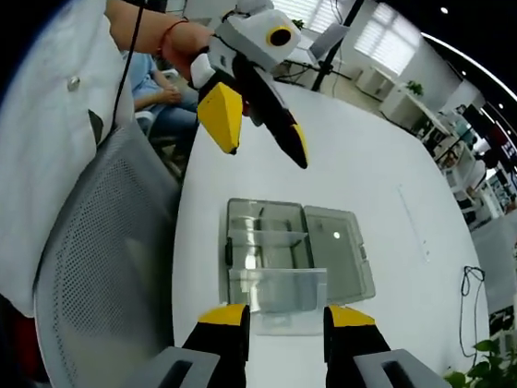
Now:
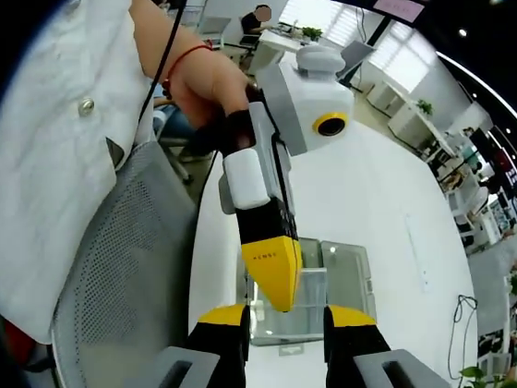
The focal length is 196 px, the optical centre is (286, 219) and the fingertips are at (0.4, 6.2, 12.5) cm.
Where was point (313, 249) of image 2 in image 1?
[295, 214]
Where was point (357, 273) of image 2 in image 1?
[348, 240]
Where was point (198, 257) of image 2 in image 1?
[180, 231]
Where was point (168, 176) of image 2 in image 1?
[150, 156]
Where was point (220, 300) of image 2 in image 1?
[203, 277]
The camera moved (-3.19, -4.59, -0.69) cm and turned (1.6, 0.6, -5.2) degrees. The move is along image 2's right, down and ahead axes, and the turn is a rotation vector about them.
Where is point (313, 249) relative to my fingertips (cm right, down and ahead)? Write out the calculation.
Match in image 1: (295, 214)
Lens distortion: small
Corrected for the turn = (295, 214) rotated by (-1.6, -0.6, 5.2) degrees = (293, 220)
Parallax in y = 220 − 249 = -29 px
Pixels from centre = 220 − 219 = 1 px
Depth = (focal length × move down − pixels from centre × move ahead) ÷ parallax = (196 × (-4.59) − 1 × (-0.69)) ÷ (-29) = (-899.64 − (-0.69)) ÷ (-29) = -898.95 ÷ (-29) = 31.0 cm
Right of the camera = (x − centre x) × depth ÷ focal length = (313 − 286) × 31.0 ÷ 196 = 4.3 cm
Down from the camera = (y − centre y) × depth ÷ focal length = (249 − 219) × 31.0 ÷ 196 = 4.7 cm
From the fingertips = (right, down, depth) − fingertips = (4.3, 4.7, 31.0) − (0.4, 6.2, 12.5) = (3.9, -1.5, 18.5) cm
Would the fingertips close on that exact spot? no
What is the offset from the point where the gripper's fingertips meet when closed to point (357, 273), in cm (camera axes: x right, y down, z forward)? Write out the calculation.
Match in image 1: (348, 240)
Lens distortion: too large to triangulate
Depth ≈ 34.2 cm
Right of the camera ≈ 13.4 cm
Down from the camera ≈ 10.2 cm
From the fingertips = (right, down, depth) − fingertips = (13.4, 10.2, 34.2) − (0.4, 6.2, 12.5) = (13.0, 4.0, 21.7) cm
Would the fingertips close on that exact spot? no
